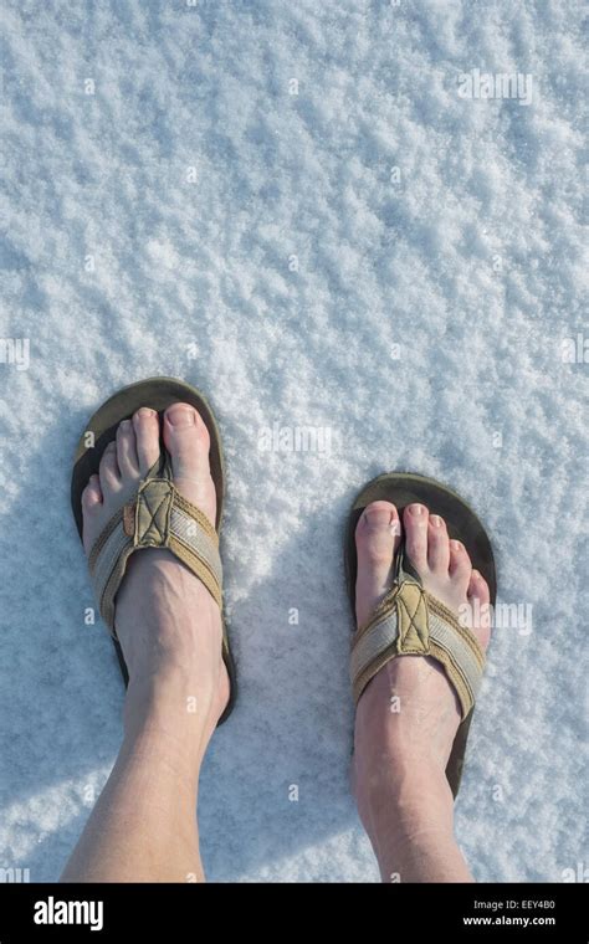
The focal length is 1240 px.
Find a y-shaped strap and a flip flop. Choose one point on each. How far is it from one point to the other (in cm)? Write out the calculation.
Y-shaped strap: pixel (154, 532), depth: about 90.7 cm
Flip flop: pixel (153, 506), depth: about 91.1 cm
Offset in the image plane: about 1.9 cm
Depth offset = 91.1 - 90.7 = 0.4 cm
Distance = sqrt(offset in the image plane^2 + depth offset^2) = sqrt(1.9^2 + 0.4^2) = 1.9 cm
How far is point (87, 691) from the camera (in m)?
0.96
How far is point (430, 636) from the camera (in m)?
0.91
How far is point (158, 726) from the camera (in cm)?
85.6
